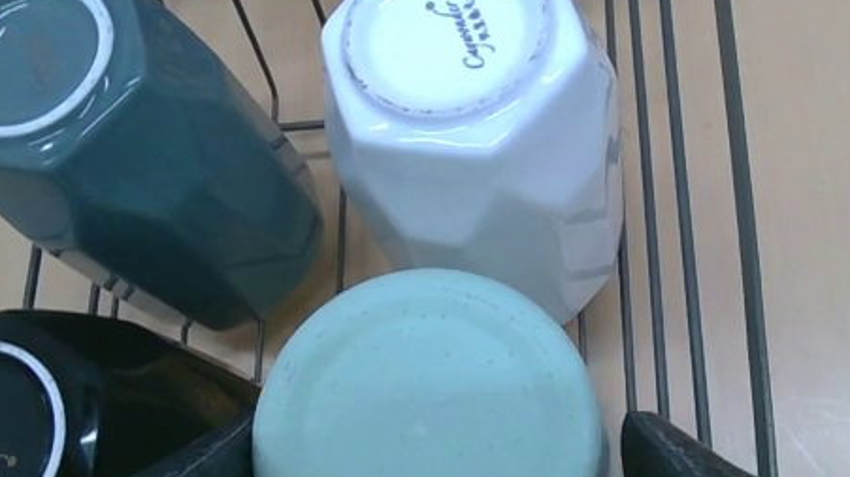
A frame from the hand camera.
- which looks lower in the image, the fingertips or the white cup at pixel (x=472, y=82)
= the fingertips
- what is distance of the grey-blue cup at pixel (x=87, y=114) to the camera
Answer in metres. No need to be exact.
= 0.17
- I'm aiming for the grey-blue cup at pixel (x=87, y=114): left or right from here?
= left
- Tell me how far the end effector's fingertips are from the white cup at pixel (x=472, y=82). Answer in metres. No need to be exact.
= 0.07
